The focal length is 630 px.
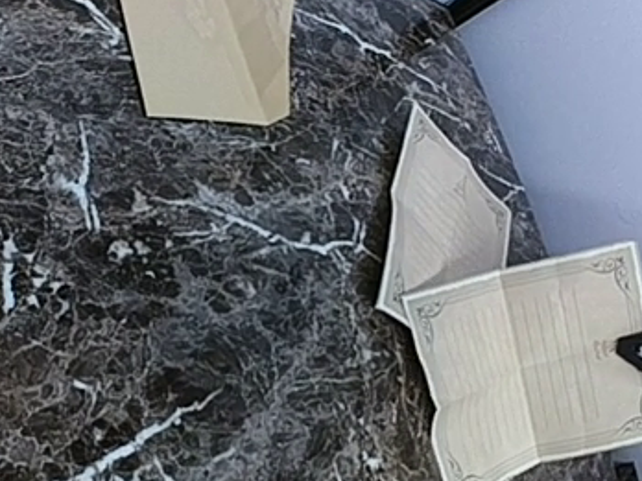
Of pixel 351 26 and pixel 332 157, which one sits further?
pixel 351 26

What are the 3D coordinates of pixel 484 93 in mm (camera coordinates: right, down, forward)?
(229, -206, 852)

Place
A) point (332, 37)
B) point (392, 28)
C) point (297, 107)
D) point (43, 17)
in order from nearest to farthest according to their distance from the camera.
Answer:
point (43, 17), point (297, 107), point (332, 37), point (392, 28)

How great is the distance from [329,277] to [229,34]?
0.675 feet

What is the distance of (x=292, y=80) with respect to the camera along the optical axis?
0.527 m

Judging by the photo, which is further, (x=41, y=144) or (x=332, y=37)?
(x=332, y=37)

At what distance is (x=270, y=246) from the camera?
43.2cm

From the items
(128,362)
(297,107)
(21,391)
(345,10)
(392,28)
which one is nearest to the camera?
(21,391)

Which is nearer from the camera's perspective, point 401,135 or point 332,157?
point 332,157

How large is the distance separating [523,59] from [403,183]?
0.454 metres

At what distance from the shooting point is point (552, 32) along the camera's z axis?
85.9cm

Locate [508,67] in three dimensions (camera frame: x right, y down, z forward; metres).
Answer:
(0.285, -0.262, 0.909)

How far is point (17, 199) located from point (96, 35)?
0.141 m

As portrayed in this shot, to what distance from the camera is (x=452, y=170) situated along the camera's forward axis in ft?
2.167

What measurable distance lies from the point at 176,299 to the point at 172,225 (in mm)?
48

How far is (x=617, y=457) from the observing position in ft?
2.513

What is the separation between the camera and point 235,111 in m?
0.453

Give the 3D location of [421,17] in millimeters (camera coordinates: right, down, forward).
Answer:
(133, -294, 795)

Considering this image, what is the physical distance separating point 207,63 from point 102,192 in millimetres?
149

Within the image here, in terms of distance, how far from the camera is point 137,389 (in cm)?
31.9

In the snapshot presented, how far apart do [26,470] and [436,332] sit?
13.33 inches

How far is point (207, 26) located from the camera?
1.521ft

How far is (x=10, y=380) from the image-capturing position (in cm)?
27.0
